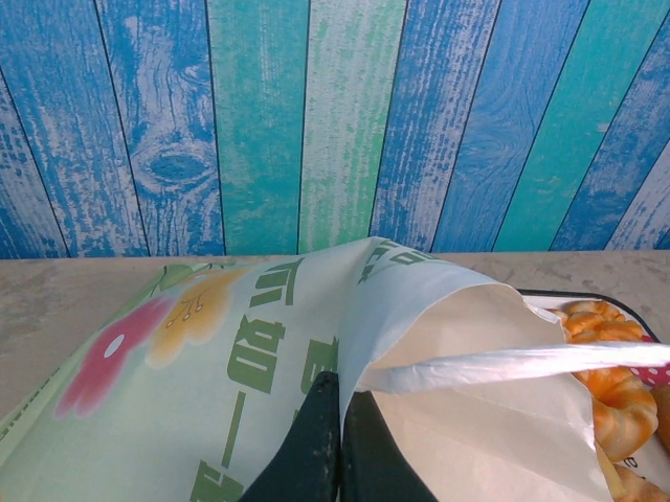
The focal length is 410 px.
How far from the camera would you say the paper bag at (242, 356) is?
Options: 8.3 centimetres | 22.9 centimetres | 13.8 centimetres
13.8 centimetres
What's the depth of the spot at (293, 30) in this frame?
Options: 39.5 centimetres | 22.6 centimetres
39.5 centimetres
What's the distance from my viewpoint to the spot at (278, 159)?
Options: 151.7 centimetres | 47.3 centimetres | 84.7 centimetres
47.3 centimetres
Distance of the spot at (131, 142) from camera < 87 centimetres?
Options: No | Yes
Yes
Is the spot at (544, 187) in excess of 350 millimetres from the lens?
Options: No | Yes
Yes
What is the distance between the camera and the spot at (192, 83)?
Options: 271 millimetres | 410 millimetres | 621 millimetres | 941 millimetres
410 millimetres
